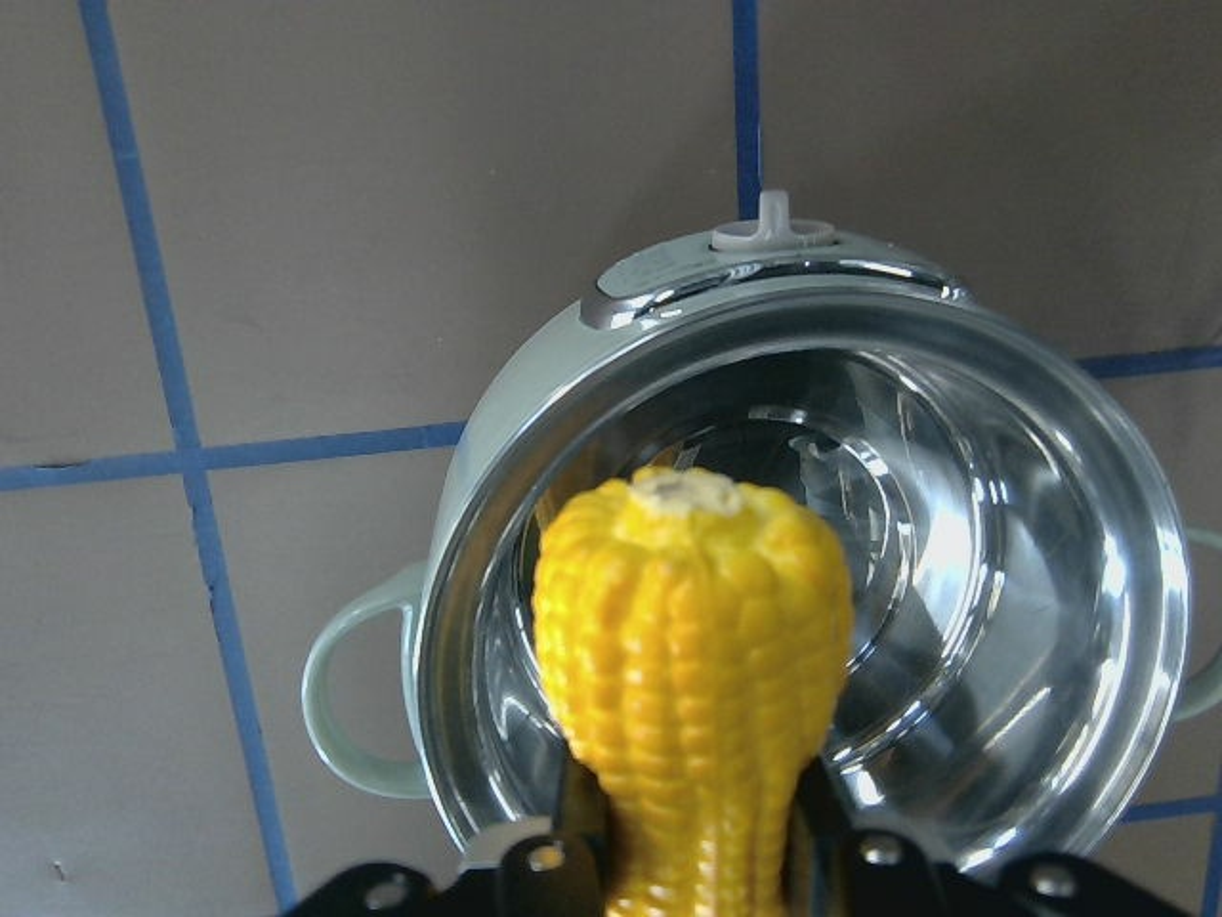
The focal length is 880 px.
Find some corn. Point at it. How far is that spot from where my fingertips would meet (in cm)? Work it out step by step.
Where the fingertips would meet: at (684, 778), depth ≈ 16.0 cm
Corn: at (694, 602), depth ≈ 12.7 cm
Forward = object depth - fingertip depth = 12.7 - 16.0 = -3.3 cm
Right of the fingertips ≈ -0.1 cm
Down from the fingertips ≈ -3.7 cm
Distance = sqrt(forward^2 + right^2 + down^2) = sqrt((-3.3)^2 + (-0.1)^2 + (-3.7)^2) = 5.0 cm
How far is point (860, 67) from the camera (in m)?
0.35
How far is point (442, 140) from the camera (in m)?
0.34
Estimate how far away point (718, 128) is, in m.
0.35
